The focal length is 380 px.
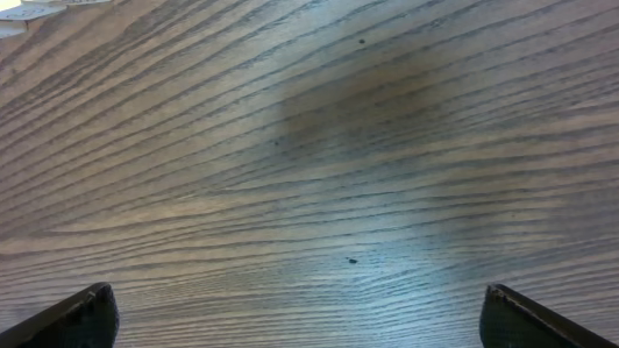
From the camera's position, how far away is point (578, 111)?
0.175 meters

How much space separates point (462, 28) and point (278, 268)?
164mm

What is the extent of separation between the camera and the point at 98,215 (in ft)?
0.794

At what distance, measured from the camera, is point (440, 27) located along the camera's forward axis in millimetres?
172

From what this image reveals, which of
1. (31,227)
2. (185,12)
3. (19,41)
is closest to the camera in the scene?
(185,12)

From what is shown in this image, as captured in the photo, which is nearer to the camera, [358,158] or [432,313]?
[358,158]

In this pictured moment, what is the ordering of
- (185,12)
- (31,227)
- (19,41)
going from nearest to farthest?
1. (185,12)
2. (19,41)
3. (31,227)

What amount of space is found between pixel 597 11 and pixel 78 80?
10.25 inches

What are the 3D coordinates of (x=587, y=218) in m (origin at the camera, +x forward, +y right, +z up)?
(0.191, 0.138, -0.022)

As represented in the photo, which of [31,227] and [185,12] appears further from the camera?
[31,227]

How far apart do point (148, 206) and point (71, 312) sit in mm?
166

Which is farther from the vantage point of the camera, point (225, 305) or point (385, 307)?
point (225, 305)

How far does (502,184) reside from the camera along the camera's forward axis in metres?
0.193

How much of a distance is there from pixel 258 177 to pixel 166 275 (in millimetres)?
100

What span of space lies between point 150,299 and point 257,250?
0.306 feet

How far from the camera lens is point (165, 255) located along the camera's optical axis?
9.61 inches

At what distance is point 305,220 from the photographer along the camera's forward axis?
218 mm

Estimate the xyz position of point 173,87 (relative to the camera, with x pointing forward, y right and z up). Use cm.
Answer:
(20.3, -7.4, 4.7)

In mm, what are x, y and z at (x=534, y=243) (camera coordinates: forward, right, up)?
(201, 117, -36)

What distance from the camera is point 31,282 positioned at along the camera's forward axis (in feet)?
0.898

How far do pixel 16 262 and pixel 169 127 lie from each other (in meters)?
0.173

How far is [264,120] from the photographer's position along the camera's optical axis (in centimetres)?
20.1

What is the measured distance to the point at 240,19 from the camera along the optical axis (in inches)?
7.29
